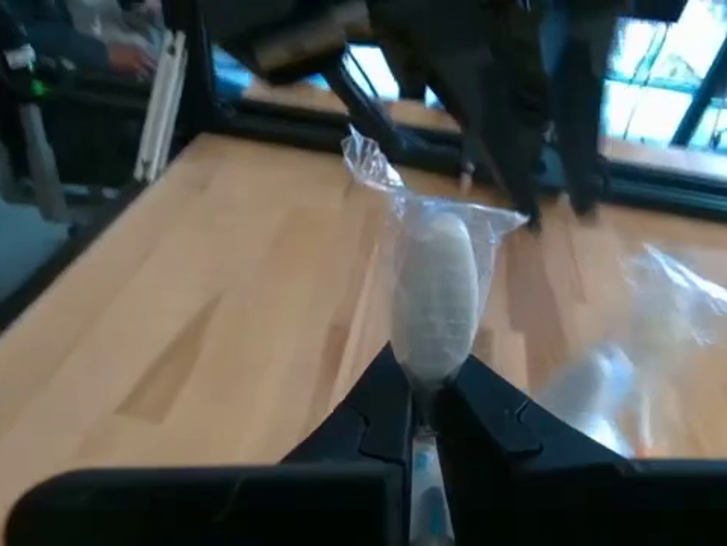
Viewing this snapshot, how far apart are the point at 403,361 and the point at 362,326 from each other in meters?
0.265

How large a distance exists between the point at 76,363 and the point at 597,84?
316 millimetres

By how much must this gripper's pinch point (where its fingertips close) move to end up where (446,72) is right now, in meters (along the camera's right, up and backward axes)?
(0.010, 0.078, -0.035)

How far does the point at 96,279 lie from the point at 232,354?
0.402ft

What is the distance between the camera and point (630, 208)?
48.6cm

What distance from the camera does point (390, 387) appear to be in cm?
7.9

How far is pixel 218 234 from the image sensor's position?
0.405 metres

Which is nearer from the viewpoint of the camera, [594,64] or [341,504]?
[341,504]

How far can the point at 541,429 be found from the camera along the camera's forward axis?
64mm

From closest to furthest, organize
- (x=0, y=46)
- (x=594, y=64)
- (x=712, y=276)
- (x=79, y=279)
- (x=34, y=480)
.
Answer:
(x=594, y=64), (x=34, y=480), (x=79, y=279), (x=712, y=276), (x=0, y=46)

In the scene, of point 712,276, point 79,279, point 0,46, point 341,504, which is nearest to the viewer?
point 341,504

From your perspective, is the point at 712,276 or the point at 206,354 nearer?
the point at 206,354

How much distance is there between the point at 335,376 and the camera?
1.034 ft

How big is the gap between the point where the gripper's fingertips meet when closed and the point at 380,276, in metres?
0.277

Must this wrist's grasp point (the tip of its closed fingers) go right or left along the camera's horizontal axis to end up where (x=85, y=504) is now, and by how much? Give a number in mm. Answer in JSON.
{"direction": "left", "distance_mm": 34}

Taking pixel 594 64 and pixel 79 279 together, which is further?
pixel 79 279

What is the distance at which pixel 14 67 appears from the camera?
0.563 m

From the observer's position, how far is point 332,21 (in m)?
0.173

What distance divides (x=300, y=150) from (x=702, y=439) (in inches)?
16.44

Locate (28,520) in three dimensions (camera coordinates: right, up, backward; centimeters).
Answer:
(-2.4, -1.8, -3.6)

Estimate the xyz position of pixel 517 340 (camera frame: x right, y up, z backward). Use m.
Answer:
(0.111, -0.049, -0.350)

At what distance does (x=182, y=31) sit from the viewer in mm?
487

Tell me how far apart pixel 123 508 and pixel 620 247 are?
47.6cm

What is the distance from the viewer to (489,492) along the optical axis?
63 millimetres

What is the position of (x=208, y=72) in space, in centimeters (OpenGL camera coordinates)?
(-16.4, 21.3, -52.2)

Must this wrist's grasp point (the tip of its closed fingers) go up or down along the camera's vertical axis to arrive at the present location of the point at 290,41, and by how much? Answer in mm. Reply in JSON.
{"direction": "up", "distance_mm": 100}

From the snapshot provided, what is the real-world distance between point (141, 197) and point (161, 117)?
105 millimetres
